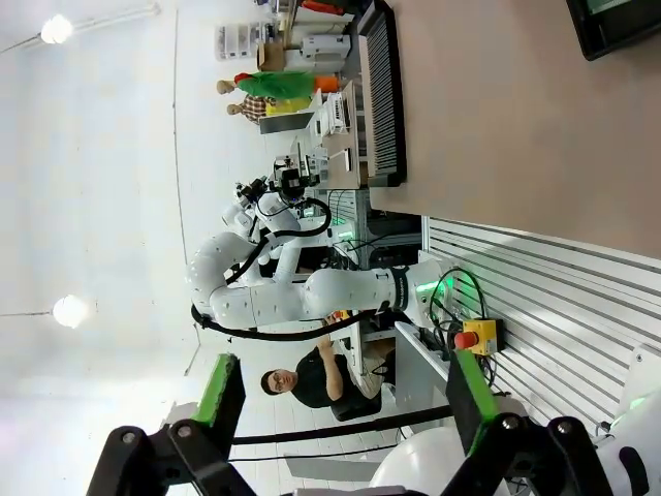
Prompt: What is the depth value of point 213,110?
Response: approx. 477 cm

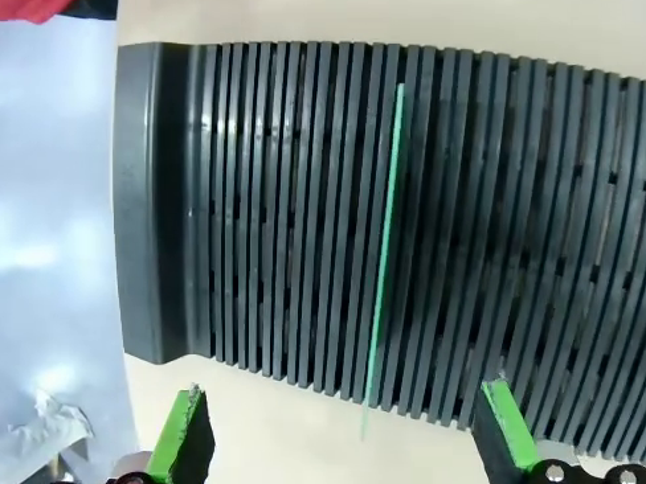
Prompt: What is the depth value of point 497,134?
Response: approx. 18 cm

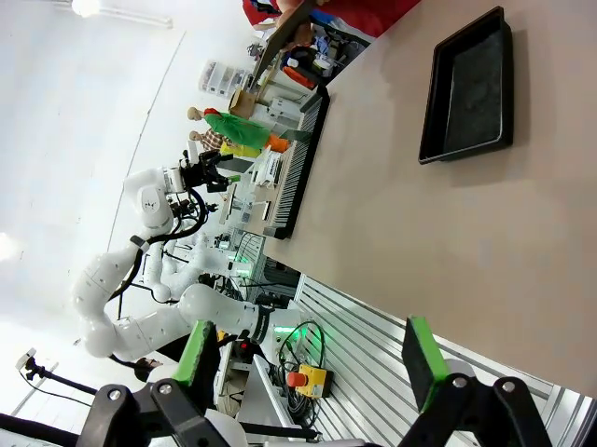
Prompt: What is the depth value of point 189,321?
Response: approx. 96 cm

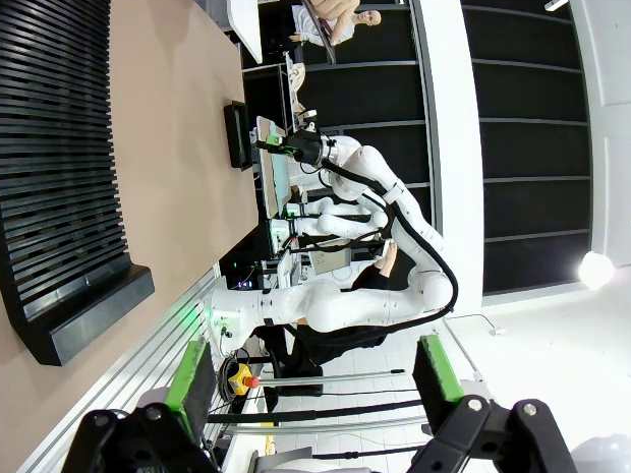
Prompt: What is the depth value of point 583,63?
Response: approx. 431 cm

